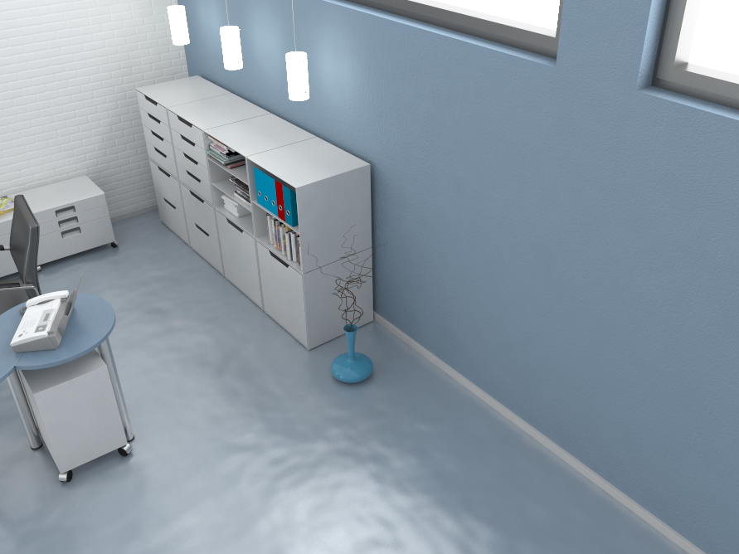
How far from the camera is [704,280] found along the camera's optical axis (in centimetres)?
284

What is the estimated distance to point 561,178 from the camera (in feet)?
10.7

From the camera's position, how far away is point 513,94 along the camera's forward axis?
3.32 metres

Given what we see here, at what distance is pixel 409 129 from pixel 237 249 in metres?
1.68

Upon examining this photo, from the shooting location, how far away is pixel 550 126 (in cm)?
321

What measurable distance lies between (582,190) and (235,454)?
7.41ft

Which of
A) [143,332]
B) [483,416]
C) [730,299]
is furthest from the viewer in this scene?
[143,332]

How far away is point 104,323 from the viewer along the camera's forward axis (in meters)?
3.72

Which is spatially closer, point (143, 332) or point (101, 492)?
point (101, 492)

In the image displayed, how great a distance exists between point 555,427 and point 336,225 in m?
1.71

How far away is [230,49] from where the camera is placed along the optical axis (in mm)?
4765

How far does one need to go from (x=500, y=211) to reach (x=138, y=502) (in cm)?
232

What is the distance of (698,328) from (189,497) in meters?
2.54

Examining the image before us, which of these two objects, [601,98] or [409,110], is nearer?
[601,98]

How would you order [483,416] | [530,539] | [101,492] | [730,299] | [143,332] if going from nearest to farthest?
[730,299], [530,539], [101,492], [483,416], [143,332]

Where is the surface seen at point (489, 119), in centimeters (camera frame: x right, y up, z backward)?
(57, 75, -350)

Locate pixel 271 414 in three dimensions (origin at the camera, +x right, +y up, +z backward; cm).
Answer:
(-56, -79, -423)

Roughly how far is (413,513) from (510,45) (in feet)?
7.48

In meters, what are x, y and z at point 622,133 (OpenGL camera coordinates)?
(1.01, 0.57, -2.92)

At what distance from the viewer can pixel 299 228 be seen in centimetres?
426

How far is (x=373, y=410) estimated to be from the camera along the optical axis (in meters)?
4.24

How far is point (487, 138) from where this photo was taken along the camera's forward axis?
3554mm

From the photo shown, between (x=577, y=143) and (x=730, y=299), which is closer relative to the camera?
(x=730, y=299)
